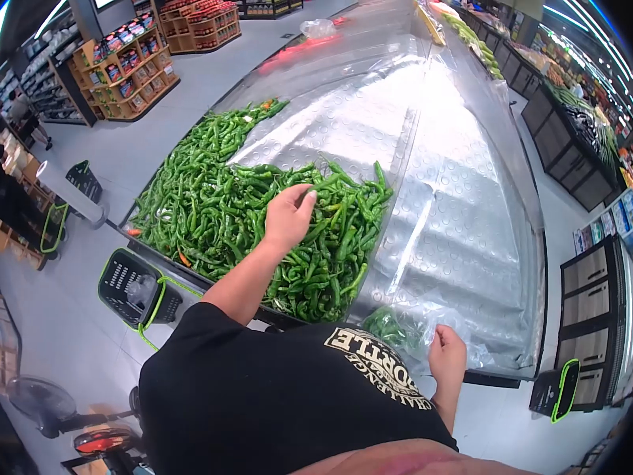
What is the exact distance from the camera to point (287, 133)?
23.03 inches

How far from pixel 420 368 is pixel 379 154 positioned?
53.0 cm

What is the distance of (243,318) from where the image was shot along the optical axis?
0.407 meters

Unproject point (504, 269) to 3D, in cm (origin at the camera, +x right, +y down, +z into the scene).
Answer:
(54.4, 9.2, 54.3)

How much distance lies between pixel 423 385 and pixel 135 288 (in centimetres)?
158.7

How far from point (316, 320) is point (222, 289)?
0.822ft

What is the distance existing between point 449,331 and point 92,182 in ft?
8.917

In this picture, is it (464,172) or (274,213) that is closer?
(274,213)

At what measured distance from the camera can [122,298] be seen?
119.8cm

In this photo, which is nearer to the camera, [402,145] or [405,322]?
[405,322]

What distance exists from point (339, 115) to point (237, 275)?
45.5cm

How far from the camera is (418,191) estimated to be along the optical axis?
56.2 centimetres

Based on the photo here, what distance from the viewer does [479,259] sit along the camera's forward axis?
54.9cm

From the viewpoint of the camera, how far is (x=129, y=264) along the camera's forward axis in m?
1.279

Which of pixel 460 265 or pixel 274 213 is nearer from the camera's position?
pixel 274 213

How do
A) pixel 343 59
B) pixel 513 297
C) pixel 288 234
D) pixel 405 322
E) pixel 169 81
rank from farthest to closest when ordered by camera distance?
1. pixel 169 81
2. pixel 343 59
3. pixel 513 297
4. pixel 405 322
5. pixel 288 234

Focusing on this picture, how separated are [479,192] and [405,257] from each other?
279 mm

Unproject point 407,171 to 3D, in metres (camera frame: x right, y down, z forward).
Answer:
(0.228, -0.163, 0.561)

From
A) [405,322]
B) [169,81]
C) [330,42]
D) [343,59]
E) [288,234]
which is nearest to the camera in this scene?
[288,234]

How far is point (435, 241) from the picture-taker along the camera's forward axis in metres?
0.569

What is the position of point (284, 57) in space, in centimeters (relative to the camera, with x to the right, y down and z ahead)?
(-14.7, -91.1, 97.9)

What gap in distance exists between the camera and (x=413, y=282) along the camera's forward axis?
0.584 meters

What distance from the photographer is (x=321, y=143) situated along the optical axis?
0.583 m
